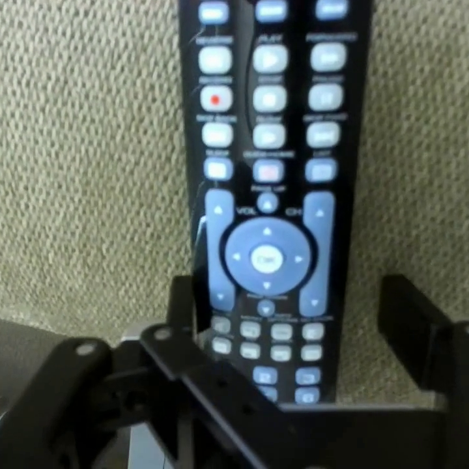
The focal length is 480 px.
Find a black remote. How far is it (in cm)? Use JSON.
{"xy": [274, 53], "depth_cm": 11.4}
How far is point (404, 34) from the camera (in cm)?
14.7
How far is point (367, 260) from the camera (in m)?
0.165
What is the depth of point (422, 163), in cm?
15.2
